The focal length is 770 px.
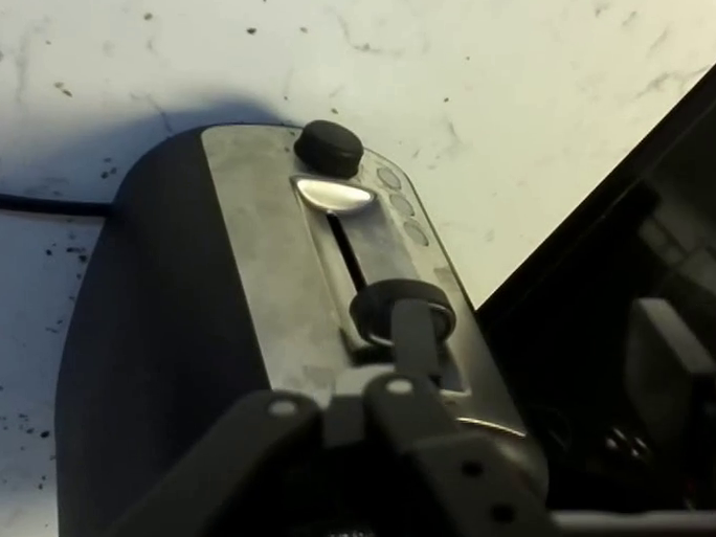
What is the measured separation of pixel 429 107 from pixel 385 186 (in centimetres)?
6.1

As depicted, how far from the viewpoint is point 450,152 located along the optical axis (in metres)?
0.399

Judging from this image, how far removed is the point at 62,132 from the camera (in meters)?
0.337

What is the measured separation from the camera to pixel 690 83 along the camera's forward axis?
41.2 cm

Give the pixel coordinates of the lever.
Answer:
(376, 305)

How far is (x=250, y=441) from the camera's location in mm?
111

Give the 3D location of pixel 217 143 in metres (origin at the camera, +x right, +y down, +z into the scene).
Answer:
(-0.057, -0.051, 0.317)

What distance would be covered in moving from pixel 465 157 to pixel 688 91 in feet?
0.435

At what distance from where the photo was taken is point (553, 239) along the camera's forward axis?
0.463 m

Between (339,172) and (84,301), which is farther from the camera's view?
(84,301)

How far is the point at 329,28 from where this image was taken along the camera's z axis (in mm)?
339

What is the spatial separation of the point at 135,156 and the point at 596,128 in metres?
0.240

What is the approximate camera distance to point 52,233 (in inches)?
14.51

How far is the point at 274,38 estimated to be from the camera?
335mm

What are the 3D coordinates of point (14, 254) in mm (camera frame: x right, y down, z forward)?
(-161, -6, 371)

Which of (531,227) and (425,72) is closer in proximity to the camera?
(425,72)

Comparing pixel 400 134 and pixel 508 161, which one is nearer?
pixel 400 134

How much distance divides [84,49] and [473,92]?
7.01 inches
